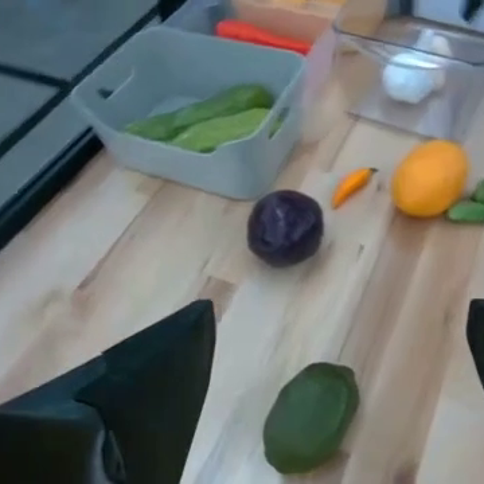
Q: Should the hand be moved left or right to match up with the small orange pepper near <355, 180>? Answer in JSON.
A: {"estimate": "right"}
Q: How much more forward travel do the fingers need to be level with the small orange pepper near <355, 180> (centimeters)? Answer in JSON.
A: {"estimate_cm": 32}
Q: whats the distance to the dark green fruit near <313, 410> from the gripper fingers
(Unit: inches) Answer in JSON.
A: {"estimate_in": 7}
